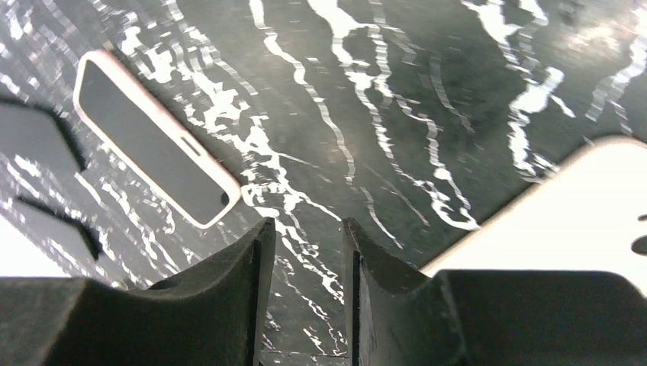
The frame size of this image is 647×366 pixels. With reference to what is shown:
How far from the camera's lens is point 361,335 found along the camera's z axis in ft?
0.274

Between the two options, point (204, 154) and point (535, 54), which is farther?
point (204, 154)

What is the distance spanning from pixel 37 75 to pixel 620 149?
421 mm

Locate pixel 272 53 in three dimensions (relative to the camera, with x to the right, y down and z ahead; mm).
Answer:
(-29, -76, 188)

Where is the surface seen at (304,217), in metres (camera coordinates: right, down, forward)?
(-0.015, 0.024, 0.254)

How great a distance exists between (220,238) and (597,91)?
29.6 cm

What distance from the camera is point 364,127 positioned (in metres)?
0.190

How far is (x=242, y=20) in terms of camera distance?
0.184 meters

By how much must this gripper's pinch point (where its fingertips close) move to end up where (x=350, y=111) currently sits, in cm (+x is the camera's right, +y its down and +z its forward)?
(2.3, -6.0, 3.9)

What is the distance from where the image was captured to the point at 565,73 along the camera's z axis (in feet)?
0.452

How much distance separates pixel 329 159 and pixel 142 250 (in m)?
0.315

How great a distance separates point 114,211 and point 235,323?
1.204ft

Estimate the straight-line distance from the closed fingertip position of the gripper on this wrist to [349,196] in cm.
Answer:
7.9

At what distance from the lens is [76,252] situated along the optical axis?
50.0cm

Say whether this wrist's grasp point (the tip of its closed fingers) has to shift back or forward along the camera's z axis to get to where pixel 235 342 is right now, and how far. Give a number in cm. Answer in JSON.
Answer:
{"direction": "back", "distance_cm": 6.5}

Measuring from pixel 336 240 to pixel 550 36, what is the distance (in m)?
0.178

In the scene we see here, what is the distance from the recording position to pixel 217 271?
3.36 inches

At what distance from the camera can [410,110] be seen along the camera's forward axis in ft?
0.572

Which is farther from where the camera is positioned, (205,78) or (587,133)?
(205,78)

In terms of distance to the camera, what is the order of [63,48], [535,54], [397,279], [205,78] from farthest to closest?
1. [63,48]
2. [205,78]
3. [535,54]
4. [397,279]

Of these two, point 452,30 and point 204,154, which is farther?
point 204,154

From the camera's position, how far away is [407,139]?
0.184 m

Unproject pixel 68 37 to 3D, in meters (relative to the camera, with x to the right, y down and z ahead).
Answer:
(-0.195, -0.113, 0.249)

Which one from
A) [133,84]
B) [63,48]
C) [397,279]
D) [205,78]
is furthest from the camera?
[63,48]

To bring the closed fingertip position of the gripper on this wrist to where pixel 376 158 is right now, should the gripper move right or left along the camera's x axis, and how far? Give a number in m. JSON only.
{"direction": "right", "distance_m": 0.039}

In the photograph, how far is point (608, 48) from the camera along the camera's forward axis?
5.04 inches

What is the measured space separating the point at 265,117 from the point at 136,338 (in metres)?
0.183
